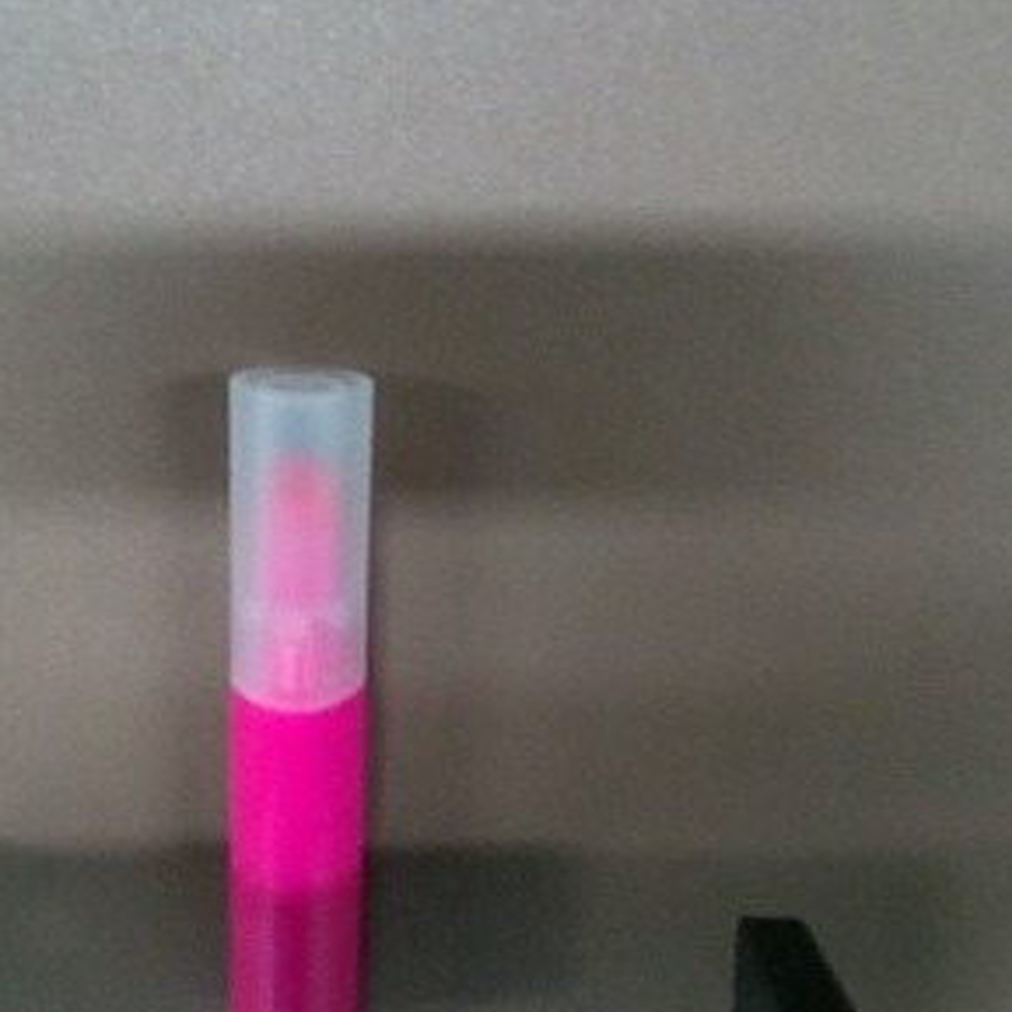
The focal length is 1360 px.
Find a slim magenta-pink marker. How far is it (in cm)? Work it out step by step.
Location: (299, 775)
Opposite edges: (229, 814), (365, 814)
Span in pixels = 365 − 229 = 136 px
Actual span ≈ 1.5 cm
Depth = focal length × actual span ÷ span in pixels = 1360 × 1.5 ÷ 136 = 15.0 cm
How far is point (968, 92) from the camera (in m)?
0.142
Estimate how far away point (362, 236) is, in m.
0.144
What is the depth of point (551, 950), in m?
0.166
